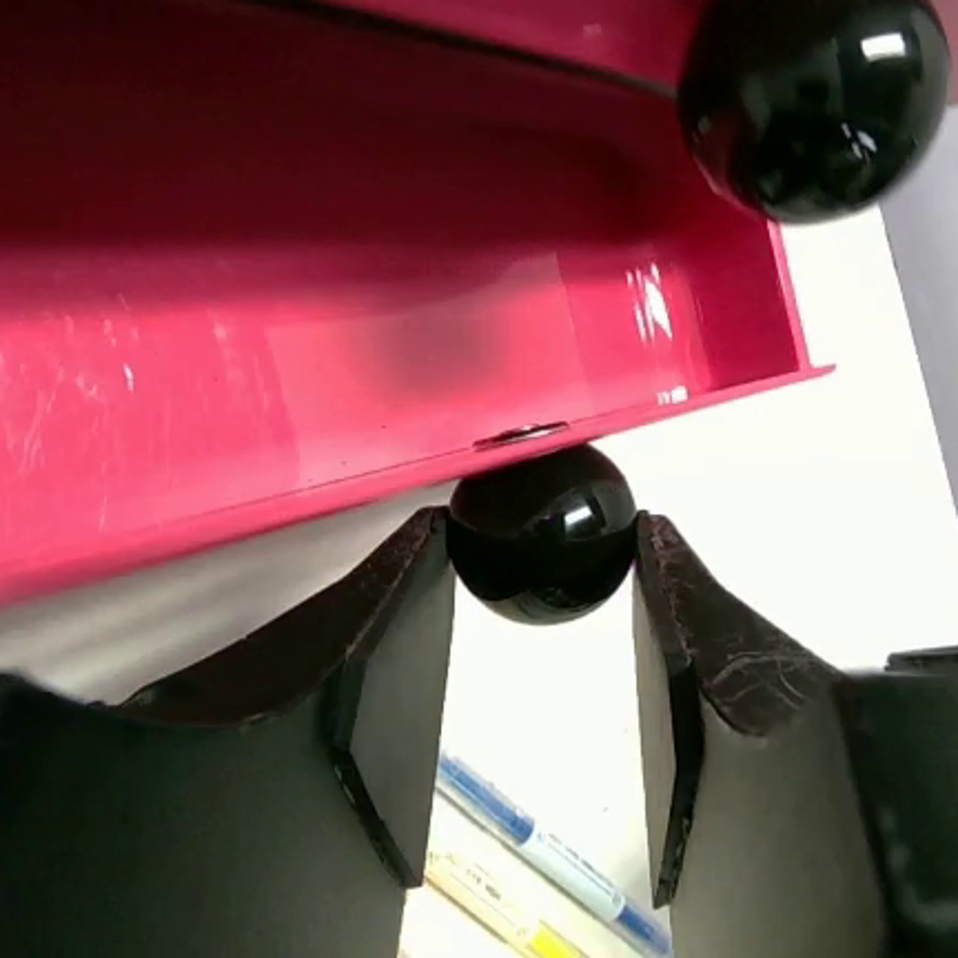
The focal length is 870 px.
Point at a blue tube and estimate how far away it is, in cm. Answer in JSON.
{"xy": [466, 790], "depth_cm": 23.4}
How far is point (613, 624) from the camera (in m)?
0.293
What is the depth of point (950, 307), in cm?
58.2
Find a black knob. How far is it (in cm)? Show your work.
Location: (817, 76)
Edges: (700, 24), (930, 139)
Apparent size = sqrt((930 - 700)^2 + (139 - 24)^2) = 257 px
Real size: about 3.2 cm
Distance from the camera = focal length * real size / apparent size = 870 * 3.2 / 257 = 10.8 cm
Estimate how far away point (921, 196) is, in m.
0.579
